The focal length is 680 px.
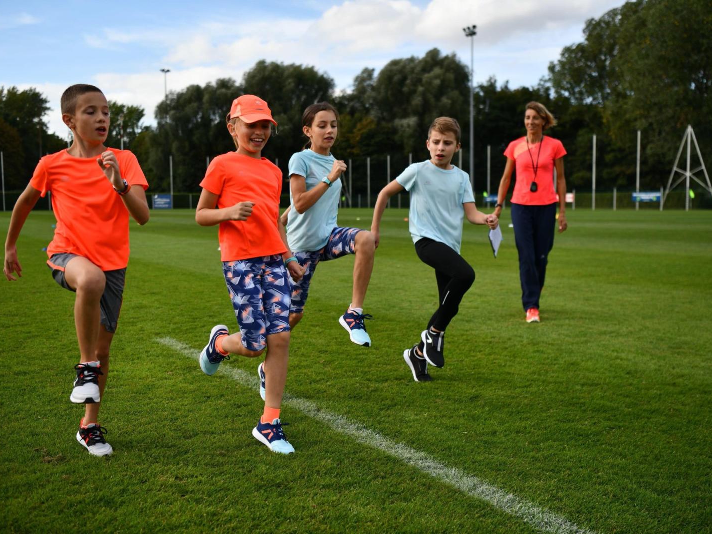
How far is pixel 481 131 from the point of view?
244ft

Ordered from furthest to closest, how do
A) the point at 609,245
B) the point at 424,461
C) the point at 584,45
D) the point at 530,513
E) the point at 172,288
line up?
the point at 584,45 → the point at 609,245 → the point at 172,288 → the point at 424,461 → the point at 530,513

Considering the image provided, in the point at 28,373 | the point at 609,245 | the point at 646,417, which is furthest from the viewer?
the point at 609,245

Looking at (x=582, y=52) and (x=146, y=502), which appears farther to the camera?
(x=582, y=52)

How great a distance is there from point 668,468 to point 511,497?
91 centimetres

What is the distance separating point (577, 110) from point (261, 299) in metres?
71.4

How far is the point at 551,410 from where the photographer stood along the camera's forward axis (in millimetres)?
4286

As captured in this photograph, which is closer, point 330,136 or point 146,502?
point 146,502

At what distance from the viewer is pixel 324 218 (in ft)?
17.3

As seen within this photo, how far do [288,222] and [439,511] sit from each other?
2952mm

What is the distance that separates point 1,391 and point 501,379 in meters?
3.44

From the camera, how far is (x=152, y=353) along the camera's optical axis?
5.68 m

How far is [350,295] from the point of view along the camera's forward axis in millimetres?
9031

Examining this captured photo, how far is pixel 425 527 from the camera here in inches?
108

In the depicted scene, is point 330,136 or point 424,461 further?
point 330,136

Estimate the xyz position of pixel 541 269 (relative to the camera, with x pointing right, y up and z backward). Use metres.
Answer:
(2.06, -0.02, -7.64)

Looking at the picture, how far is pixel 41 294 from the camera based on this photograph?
8.90m

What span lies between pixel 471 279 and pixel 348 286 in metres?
5.11

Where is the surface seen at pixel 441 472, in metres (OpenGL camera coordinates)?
(0.41, -0.98, -3.28)

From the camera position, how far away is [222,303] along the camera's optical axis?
27.2 ft

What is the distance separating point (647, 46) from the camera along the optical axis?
51943 mm

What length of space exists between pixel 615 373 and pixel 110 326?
3664 mm

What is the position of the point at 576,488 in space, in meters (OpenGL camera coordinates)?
(1.00, -1.00, -3.10)
